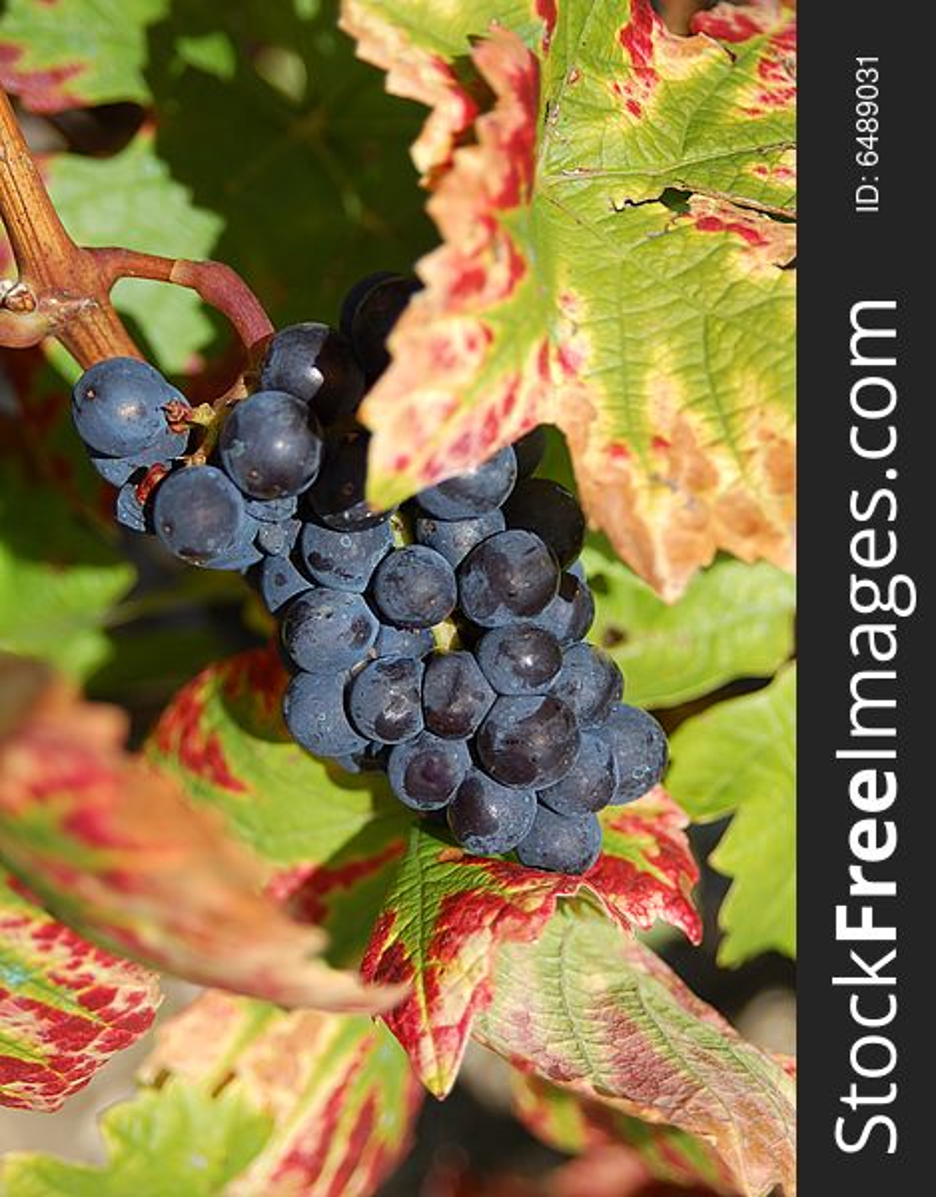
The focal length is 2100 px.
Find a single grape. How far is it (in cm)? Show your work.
Location: (272, 445)
Opposite edges: (264, 392), (278, 497)
Apparent span = √((278 - 264)² + (497 - 392)²) = 106 px
Actual span ≈ 1.5 cm
Depth = focal length · actual span / apparent span = 2100 · 1.5 / 106 = 29.7 cm
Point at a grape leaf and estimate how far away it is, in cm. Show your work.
Location: (499, 910)
Opposite edges: (380, 982), (683, 822)
Apparent span = √((683 - 380)² + (982 - 822)²) = 343 px
Actual span ≈ 5.4 cm
Depth = focal length · actual span / apparent span = 2100 · 5.4 / 343 = 33.1 cm
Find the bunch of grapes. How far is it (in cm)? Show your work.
Location: (392, 591)
Opposite edges: (122, 358), (607, 800)
Apparent span = √((607 - 122)² + (800 - 358)²) = 656 px
Actual span ≈ 9.6 cm
Depth = focal length · actual span / apparent span = 2100 · 9.6 / 656 = 30.7 cm
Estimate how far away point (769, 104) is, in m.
0.345
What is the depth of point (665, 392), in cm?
30.2
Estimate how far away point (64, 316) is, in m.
0.310
